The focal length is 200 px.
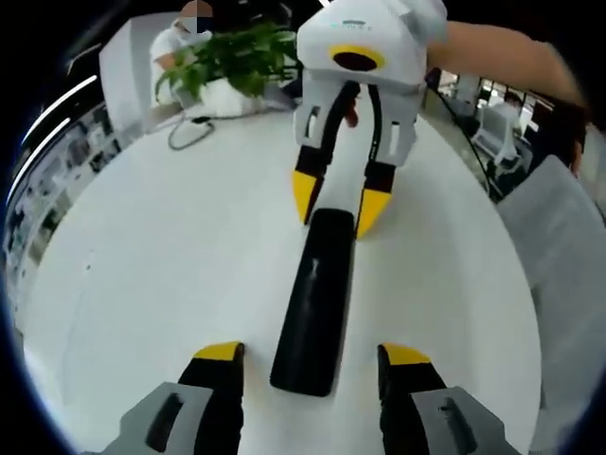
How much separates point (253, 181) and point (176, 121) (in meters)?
0.713

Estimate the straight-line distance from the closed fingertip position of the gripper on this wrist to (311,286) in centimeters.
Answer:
2.7

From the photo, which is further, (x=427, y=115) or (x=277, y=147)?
(x=427, y=115)

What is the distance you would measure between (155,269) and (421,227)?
0.957 ft

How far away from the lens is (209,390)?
5.6cm

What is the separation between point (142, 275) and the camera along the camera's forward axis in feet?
0.522

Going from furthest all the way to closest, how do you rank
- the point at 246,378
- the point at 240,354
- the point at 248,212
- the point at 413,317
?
1. the point at 248,212
2. the point at 413,317
3. the point at 246,378
4. the point at 240,354

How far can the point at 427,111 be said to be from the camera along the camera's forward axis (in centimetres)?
263.5

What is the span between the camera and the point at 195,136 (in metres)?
0.391

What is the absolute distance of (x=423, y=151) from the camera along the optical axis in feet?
1.049

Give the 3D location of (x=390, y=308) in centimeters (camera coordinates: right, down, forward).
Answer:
(6.1, 5.1, 14.6)

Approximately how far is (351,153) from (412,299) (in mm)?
240

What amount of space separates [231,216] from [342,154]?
0.194 m

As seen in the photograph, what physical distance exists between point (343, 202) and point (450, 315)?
0.525 feet

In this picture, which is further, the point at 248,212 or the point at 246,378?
the point at 248,212

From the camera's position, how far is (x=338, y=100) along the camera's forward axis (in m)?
0.124

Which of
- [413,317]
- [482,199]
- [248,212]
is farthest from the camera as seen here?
[482,199]

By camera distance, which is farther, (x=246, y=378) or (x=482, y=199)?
(x=482, y=199)

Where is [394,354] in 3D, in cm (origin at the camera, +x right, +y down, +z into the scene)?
(4.2, 5.7, 8.7)

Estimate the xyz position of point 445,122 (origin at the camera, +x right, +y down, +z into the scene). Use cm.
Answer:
(240.9, -220.5, 259.2)

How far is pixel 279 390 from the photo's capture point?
0.360 feet

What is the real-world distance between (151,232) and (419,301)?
30.8 centimetres

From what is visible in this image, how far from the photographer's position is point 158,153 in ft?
1.199

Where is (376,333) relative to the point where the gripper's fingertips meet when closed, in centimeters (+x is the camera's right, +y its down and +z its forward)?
(4.9, 1.6, 1.0)

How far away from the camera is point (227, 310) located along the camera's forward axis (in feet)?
0.474

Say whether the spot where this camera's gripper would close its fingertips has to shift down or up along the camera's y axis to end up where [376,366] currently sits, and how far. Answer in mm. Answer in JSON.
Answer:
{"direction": "down", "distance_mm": 36}

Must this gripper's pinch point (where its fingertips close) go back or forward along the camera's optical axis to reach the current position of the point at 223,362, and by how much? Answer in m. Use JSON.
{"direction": "back", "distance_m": 0.045}
